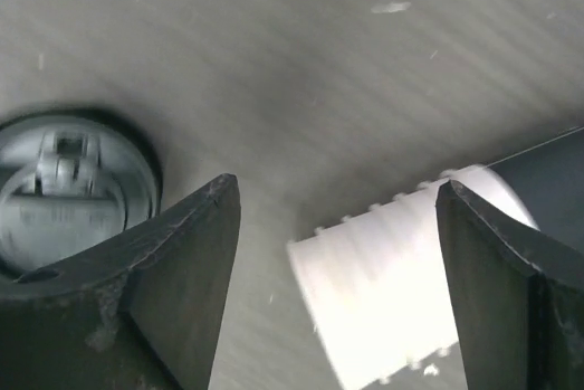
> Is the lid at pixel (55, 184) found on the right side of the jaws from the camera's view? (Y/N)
N
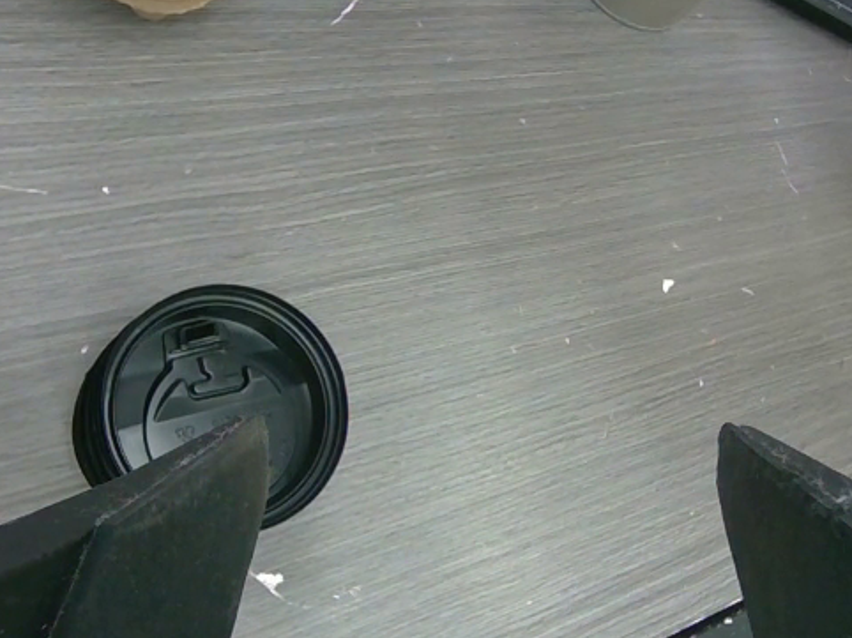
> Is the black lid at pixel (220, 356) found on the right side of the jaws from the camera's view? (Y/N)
N
